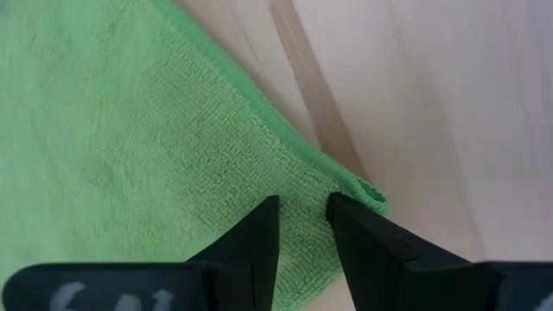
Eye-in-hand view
In the gripper's own coordinates, how far up or down is the lime green towel at (130, 148) from its approach axis?
Answer: 0.6 inches up
What's the left-right separation from the fingertips to the lime green towel at (130, 148)?
A. 3.1 inches left B. 3.1 inches right
Answer: A.
